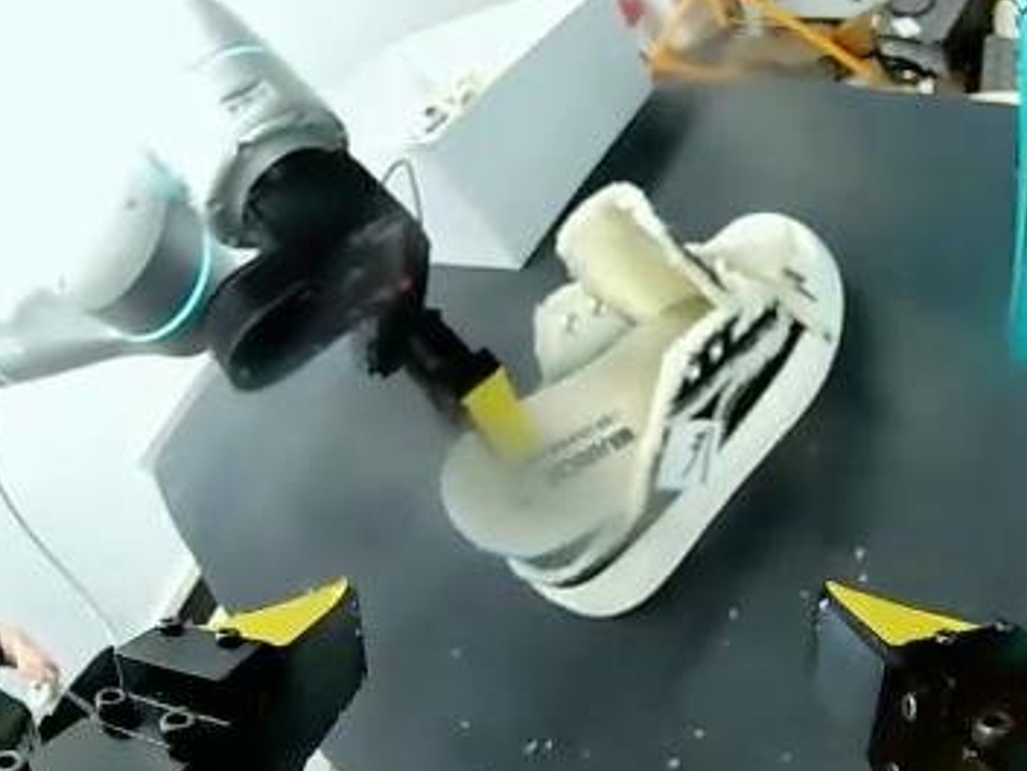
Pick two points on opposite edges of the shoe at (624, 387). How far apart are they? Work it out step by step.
Actual size ≈ 12.7 cm
Endpoints: (536, 344), (761, 454)
Size in the image = √((761 − 536)² + (454 − 344)²) = 250 px
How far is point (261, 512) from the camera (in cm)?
48.1
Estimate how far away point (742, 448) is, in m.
0.299
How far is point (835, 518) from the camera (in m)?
0.286
